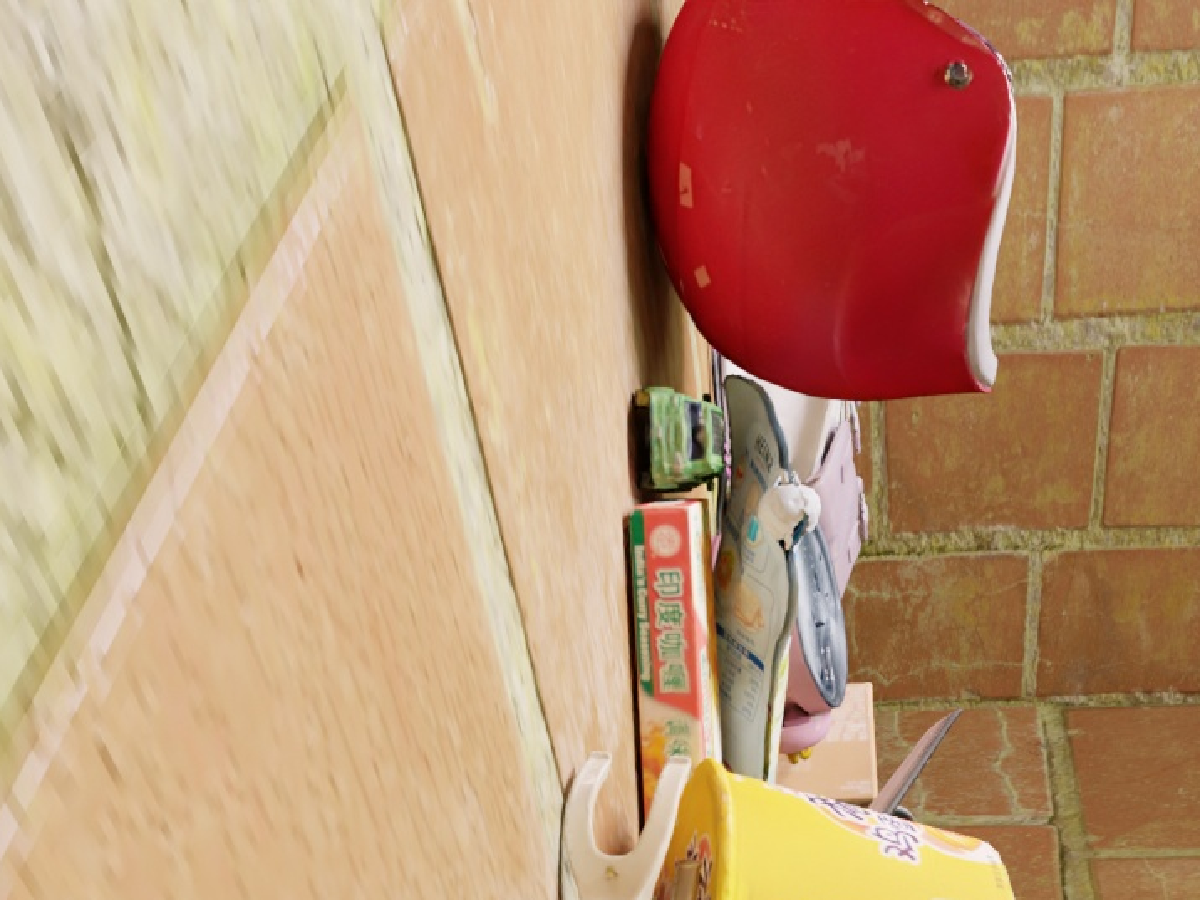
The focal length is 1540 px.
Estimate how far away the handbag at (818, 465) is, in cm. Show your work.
Edges: (711, 352), (849, 579)
Actual size: about 18.5 cm
Size in pixels = sqrt((849 - 711)^2 + (579 - 352)^2) = 266 px
Depth = focal length * actual size / size in pixels = 1540 * 18.5 / 266 = 107.1 cm
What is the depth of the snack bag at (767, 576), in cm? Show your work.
Edges: (743, 374), (769, 781)
Actual size: about 18.2 cm
Size in pixels = sqrt((769 - 743)^2 + (781 - 374)^2) = 408 px
Depth = focal length * actual size / size in pixels = 1540 * 18.2 / 408 = 68.7 cm
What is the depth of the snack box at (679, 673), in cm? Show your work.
Edges: (634, 509), (649, 808)
Actual size: about 12.4 cm
Size in pixels = sqrt((649 - 634)^2 + (808 - 509)^2) = 299 px
Depth = focal length * actual size / size in pixels = 1540 * 12.4 / 299 = 63.9 cm
